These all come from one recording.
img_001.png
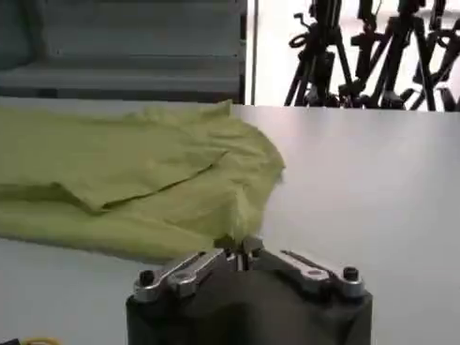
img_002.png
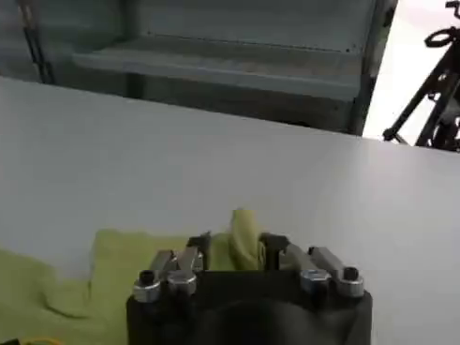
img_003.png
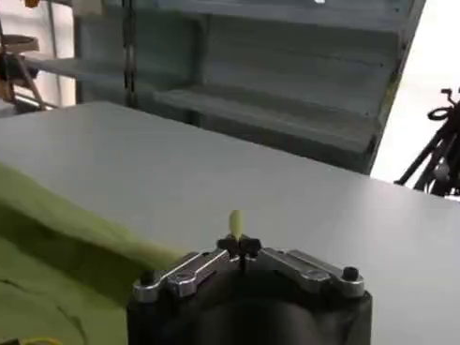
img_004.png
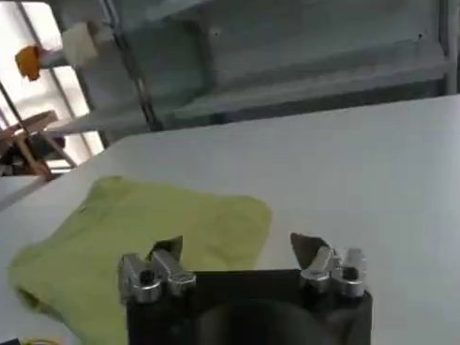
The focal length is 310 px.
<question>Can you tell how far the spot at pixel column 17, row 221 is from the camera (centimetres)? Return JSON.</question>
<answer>{"value_cm": 49.6}</answer>
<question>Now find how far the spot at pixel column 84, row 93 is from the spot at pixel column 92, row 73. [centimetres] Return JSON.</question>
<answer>{"value_cm": 15.3}</answer>
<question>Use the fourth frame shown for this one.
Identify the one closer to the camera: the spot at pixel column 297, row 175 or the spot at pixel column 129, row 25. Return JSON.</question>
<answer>{"value": "spot at pixel column 297, row 175"}</answer>
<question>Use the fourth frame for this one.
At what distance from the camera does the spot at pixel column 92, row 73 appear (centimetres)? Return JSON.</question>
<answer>{"value_cm": 185.7}</answer>
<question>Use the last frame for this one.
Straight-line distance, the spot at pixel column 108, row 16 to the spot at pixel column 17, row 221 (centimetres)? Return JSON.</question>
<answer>{"value_cm": 81.1}</answer>
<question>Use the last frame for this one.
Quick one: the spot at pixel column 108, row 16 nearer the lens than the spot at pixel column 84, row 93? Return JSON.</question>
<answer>{"value": true}</answer>
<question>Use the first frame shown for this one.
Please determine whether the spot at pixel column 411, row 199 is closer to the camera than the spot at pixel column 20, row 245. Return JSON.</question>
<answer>{"value": false}</answer>
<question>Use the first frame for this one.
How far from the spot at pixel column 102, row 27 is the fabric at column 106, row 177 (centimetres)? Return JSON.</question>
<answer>{"value_cm": 119.5}</answer>
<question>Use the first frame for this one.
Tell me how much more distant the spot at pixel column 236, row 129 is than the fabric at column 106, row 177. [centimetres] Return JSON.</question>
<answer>{"value_cm": 11.9}</answer>
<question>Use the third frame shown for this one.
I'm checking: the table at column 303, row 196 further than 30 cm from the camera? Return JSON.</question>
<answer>{"value": true}</answer>
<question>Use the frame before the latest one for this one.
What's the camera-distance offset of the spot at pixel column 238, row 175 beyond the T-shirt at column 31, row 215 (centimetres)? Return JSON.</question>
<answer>{"value_cm": 21.1}</answer>
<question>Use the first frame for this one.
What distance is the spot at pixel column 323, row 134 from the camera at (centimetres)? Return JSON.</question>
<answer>{"value_cm": 43.4}</answer>
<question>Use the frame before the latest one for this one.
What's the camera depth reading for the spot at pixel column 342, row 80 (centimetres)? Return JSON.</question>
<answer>{"value_cm": 130.1}</answer>
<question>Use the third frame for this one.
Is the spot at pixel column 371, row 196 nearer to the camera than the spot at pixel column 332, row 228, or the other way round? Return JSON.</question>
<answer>{"value": "spot at pixel column 332, row 228"}</answer>
